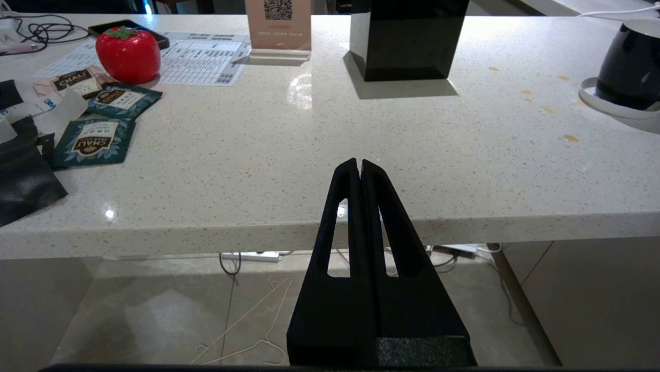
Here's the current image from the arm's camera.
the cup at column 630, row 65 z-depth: 43.5 cm.
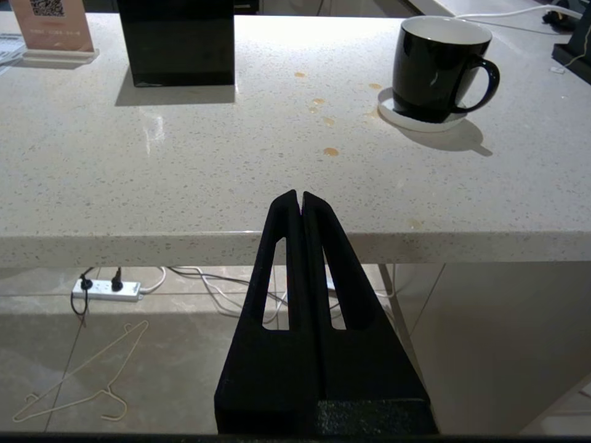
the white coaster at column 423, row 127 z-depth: 47.5 cm.
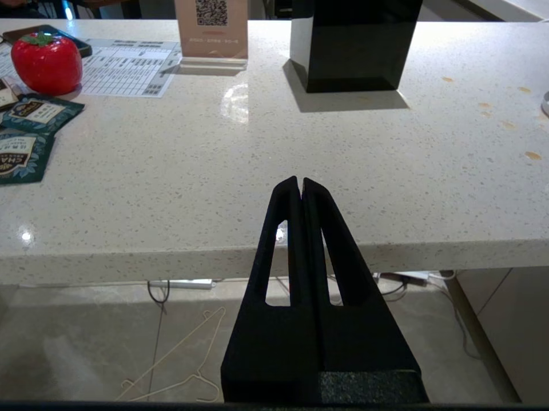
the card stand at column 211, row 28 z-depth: 55.6 cm.
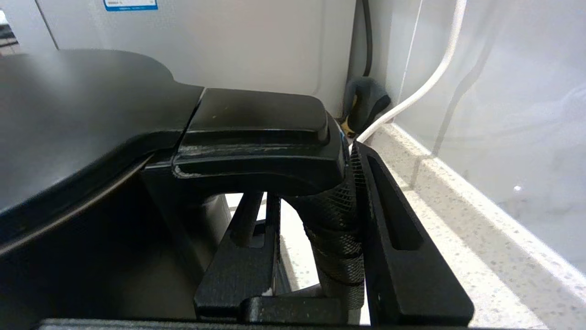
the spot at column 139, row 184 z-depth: 7.9 cm.
